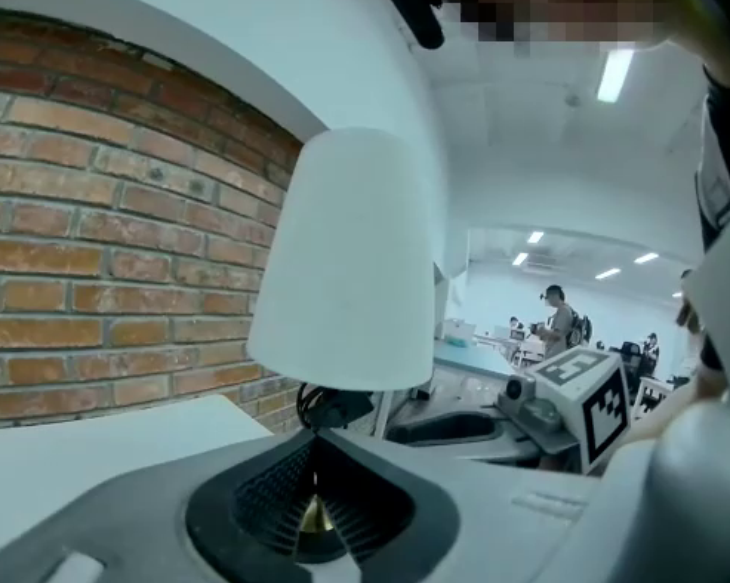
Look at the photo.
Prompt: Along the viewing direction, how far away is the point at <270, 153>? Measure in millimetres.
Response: The z-distance from the camera to the point at <270, 153> is 508 millimetres.

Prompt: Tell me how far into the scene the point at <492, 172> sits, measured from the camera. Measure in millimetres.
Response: From where the picture was taken, the point at <492, 172> is about 2491 millimetres away.

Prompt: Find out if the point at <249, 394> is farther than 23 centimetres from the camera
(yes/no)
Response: Yes.

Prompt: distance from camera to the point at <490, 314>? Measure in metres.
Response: The point at <490, 314> sits 4.934 metres from the camera.

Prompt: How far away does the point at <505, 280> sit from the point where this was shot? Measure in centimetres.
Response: In this image, the depth of the point at <505, 280> is roughly 490.9 centimetres.

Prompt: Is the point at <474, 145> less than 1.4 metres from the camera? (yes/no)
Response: No.

